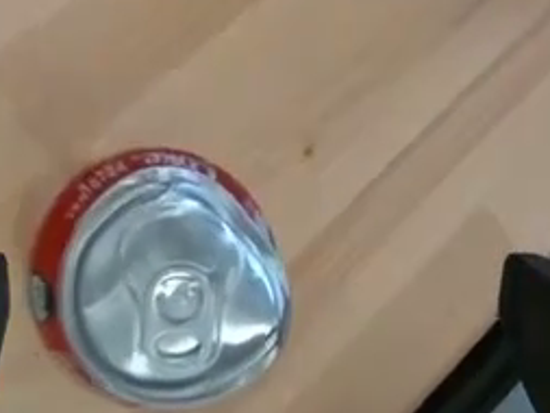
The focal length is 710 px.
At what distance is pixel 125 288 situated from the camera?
0.155 m

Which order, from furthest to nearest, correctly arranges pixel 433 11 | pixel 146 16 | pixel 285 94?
pixel 433 11 > pixel 285 94 > pixel 146 16

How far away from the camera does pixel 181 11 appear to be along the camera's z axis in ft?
0.936

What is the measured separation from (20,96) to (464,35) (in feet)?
0.676

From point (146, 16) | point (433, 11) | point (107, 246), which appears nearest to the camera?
point (107, 246)

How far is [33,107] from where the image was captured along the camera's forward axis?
0.869 feet

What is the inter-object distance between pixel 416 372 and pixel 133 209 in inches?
8.78

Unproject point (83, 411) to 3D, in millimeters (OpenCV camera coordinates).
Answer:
(-77, 83, 281)

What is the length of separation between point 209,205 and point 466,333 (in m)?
0.223

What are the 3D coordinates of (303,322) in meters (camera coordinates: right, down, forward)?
(0.011, 0.050, 0.317)

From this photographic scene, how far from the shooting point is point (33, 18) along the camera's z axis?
0.262 m

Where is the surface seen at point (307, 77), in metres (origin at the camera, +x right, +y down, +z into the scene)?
(0.013, -0.057, 0.310)

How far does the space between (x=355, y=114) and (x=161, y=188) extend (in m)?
0.179

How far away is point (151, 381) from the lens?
16.1 cm

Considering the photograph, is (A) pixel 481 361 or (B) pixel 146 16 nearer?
(B) pixel 146 16

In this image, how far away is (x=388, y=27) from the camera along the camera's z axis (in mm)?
324

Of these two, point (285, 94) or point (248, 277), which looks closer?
point (248, 277)

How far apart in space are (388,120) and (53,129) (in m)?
0.150

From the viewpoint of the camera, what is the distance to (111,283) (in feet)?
0.506

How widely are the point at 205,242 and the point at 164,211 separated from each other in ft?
0.041

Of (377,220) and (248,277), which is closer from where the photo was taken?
(248,277)

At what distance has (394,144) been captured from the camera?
0.329 m

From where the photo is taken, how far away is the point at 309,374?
320mm
